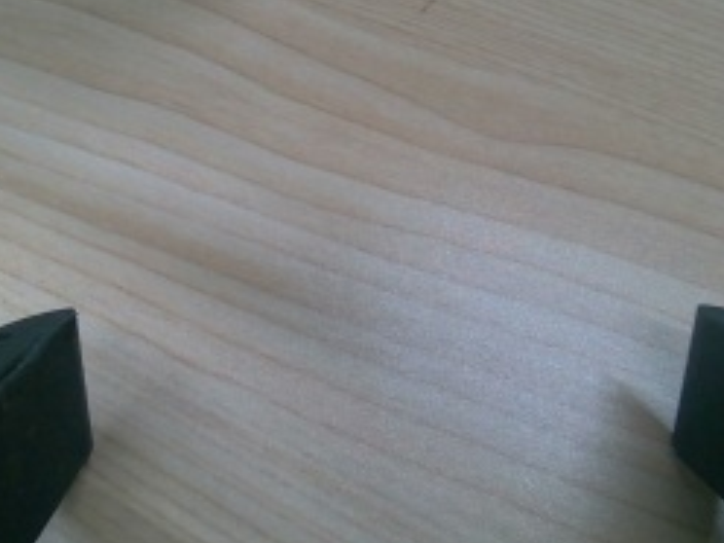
What's the z-distance of point 392,398 from the camera?
A: 36 millimetres B: 102 millimetres C: 61 millimetres D: 172 millimetres
Answer:
B
Camera-to-point 591,255 range?
A: 117 millimetres B: 183 millimetres
Answer:
A
How far off is point 176,48 from whoever took this picture?
A: 240 millimetres B: 140 millimetres
Answer:
B
Which is farther out, point 278,147 or point 599,24?
A: point 278,147 B: point 599,24
Answer:
B
How far away does point 702,240 sit from the point where this was shot?
A: 243 millimetres B: 120 millimetres
Answer:
B
How much distance separates the camera from point 561,383?
A: 56 millimetres B: 196 millimetres C: 105 millimetres
Answer:
C
distance from point 278,147 to point 561,383?
A: 121 millimetres B: 69 millimetres
Answer:
B
